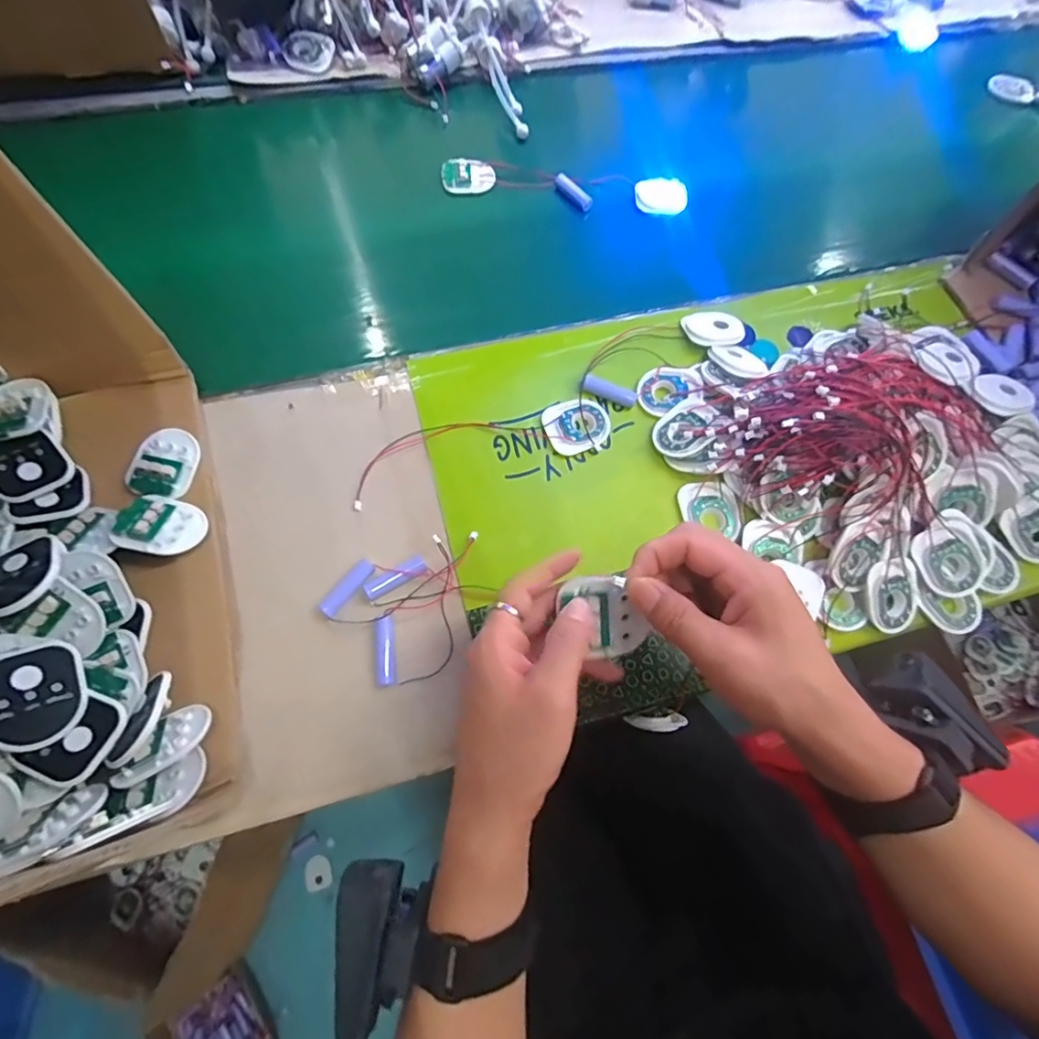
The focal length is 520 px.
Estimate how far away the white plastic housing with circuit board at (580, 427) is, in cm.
45.4
